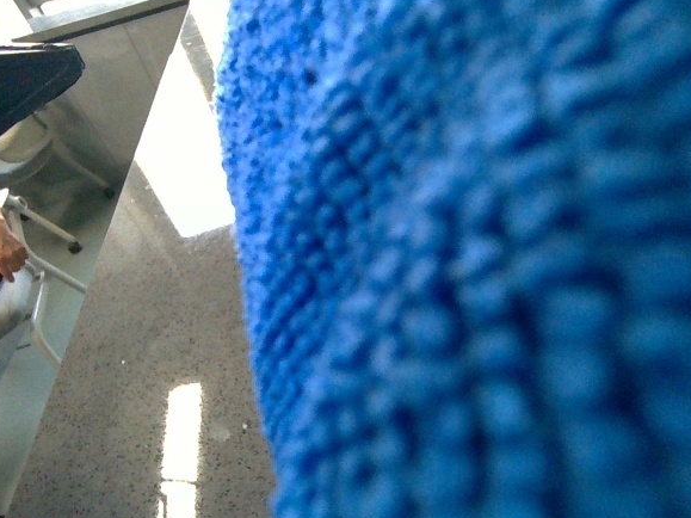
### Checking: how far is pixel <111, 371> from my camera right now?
43.3cm

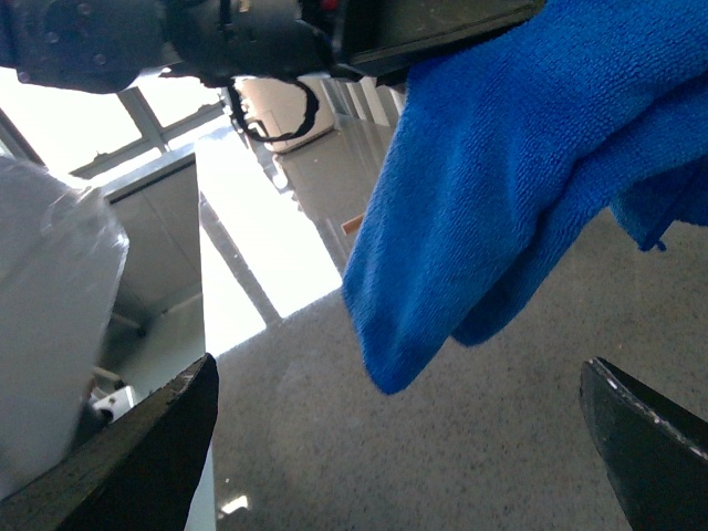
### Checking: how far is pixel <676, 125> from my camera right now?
15.0cm

